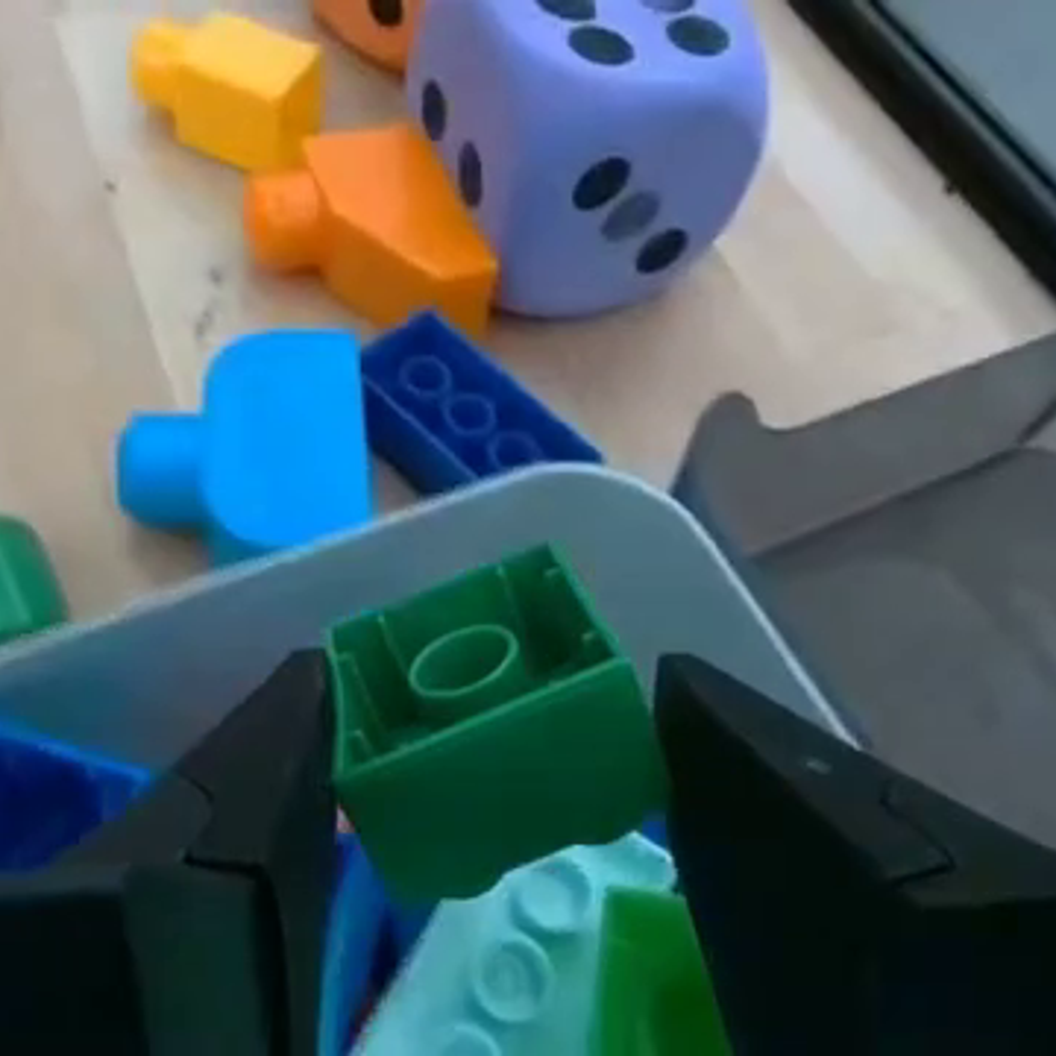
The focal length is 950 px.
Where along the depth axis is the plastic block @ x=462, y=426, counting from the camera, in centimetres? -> I'd say 24.6 cm.
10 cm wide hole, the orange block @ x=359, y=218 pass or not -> yes
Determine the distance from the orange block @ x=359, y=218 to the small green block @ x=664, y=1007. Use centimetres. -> I get 20.3 cm.
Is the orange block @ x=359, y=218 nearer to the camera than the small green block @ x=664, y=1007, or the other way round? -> It's the small green block.
